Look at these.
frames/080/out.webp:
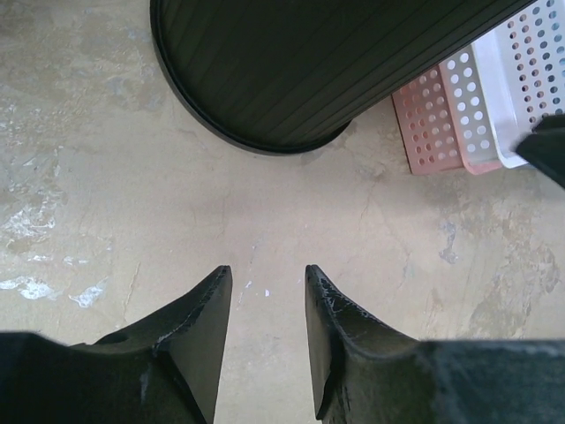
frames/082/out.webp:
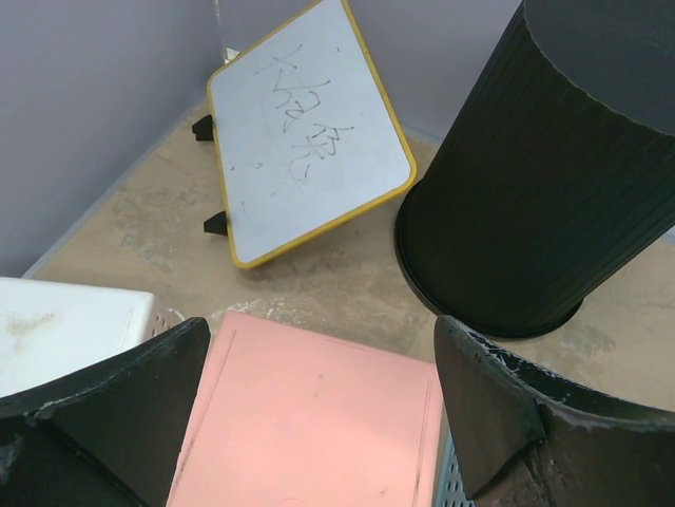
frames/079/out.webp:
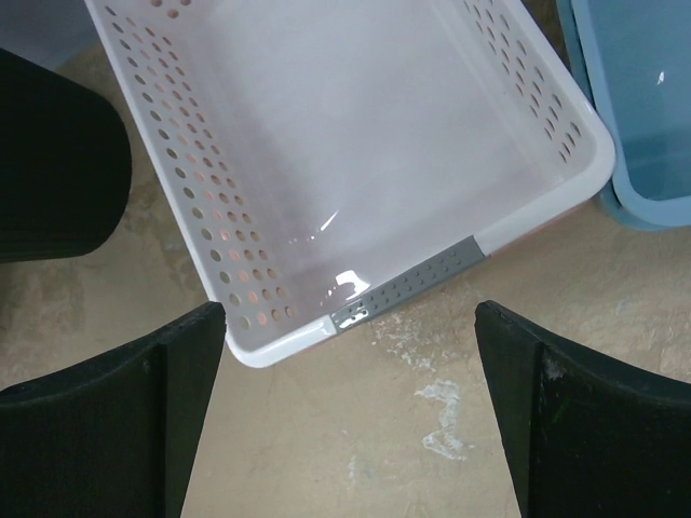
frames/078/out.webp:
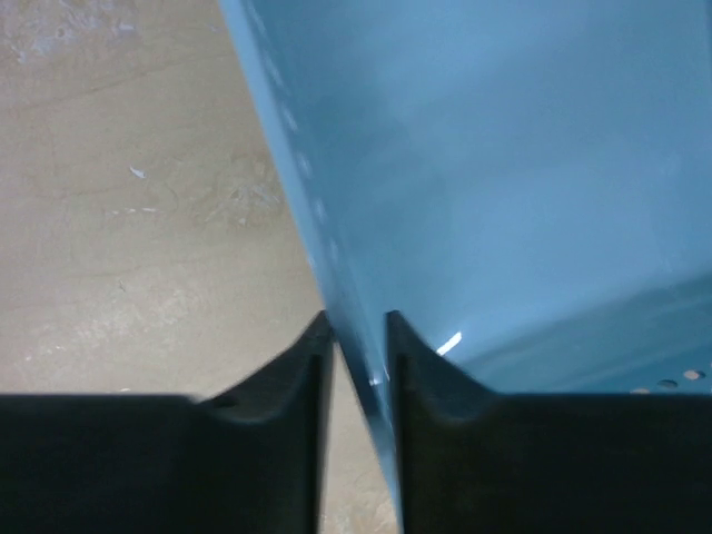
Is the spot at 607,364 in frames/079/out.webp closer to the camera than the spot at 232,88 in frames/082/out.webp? Yes.
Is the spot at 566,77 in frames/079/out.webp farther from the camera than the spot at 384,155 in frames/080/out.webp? No.
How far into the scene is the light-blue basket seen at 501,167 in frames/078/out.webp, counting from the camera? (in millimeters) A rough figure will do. 227 mm.
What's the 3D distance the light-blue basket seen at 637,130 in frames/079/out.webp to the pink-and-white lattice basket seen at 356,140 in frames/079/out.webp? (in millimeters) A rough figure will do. 170 mm.
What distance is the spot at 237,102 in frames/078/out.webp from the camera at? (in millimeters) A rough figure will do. 224 mm.
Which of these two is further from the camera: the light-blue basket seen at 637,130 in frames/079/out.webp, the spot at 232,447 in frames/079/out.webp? The spot at 232,447 in frames/079/out.webp.
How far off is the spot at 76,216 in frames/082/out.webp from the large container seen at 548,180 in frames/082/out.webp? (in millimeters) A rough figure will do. 498 mm.
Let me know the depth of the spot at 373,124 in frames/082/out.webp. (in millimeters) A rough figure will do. 400 mm.
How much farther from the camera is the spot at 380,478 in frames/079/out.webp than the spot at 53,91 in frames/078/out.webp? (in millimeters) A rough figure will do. 117 mm.
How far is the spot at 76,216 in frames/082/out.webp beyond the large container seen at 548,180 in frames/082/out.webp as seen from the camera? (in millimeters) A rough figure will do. 202 mm.
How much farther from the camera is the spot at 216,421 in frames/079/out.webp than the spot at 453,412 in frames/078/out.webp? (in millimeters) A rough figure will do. 329 mm.
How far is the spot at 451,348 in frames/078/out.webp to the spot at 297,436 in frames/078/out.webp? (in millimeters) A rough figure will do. 178 mm.
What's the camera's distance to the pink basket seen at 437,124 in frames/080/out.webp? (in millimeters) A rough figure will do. 382 mm.
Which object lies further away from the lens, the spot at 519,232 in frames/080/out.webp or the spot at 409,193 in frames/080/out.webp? The spot at 519,232 in frames/080/out.webp.
